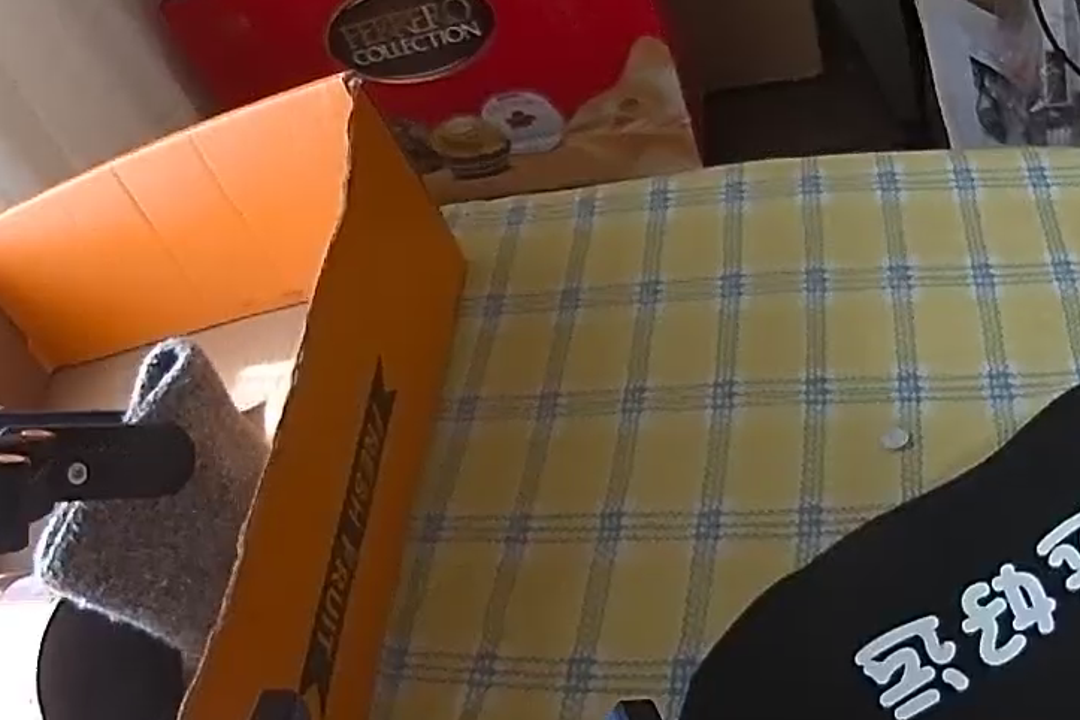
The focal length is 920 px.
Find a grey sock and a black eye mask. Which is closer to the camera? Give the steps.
Grey sock: at (177, 534), depth ~ 23.0 cm
Black eye mask: at (1028, 638), depth ~ 16.4 cm
Compare the depths: 16.4 < 23.0
Closer to the camera: black eye mask
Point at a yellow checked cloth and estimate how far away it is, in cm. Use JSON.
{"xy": [776, 324], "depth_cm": 28.3}
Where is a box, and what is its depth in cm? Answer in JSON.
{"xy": [353, 441], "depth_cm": 24.0}
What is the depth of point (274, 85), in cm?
60.1
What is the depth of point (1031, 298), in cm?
24.9
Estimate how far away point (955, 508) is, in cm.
19.4
